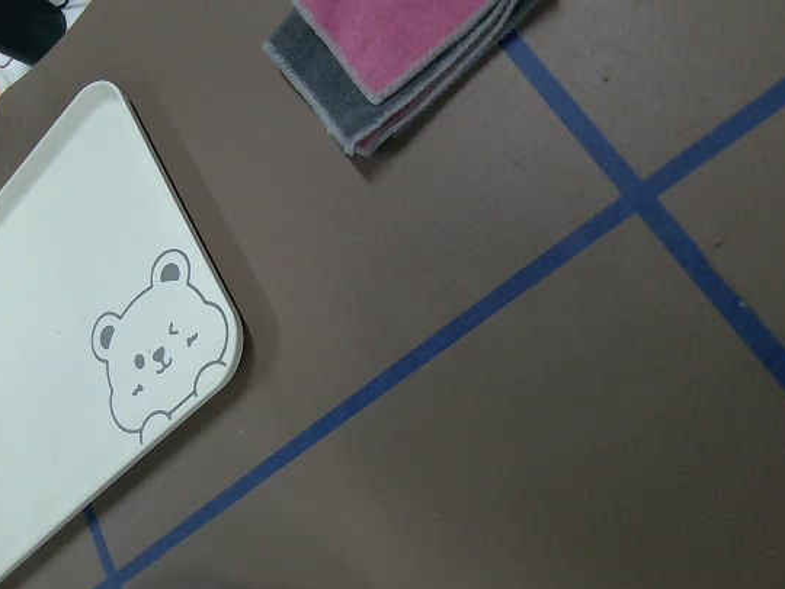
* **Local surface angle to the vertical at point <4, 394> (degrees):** 89
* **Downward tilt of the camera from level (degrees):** 61
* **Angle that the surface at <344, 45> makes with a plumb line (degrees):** 84
